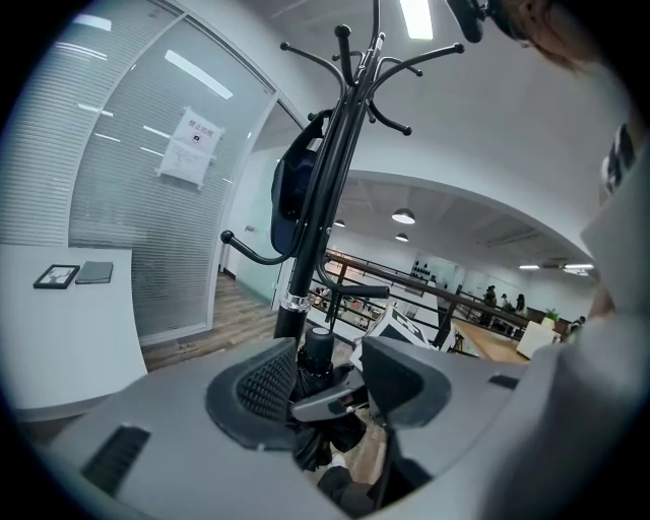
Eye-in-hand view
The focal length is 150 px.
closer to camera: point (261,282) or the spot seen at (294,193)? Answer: the spot seen at (294,193)
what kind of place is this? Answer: It looks like an indoor office space with white walls, glass partitions and wood-look flooring.
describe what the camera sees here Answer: A fisheye view past a grey gripper shows a black metal coat rack with a dark item hanging on it, a frosted glass partition with a paper notice on the left, and a railing with a busy open area beyond.
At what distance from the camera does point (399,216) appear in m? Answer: around 2.97 meters
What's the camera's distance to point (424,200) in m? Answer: around 2.80 meters
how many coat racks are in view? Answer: There is one coat rack.
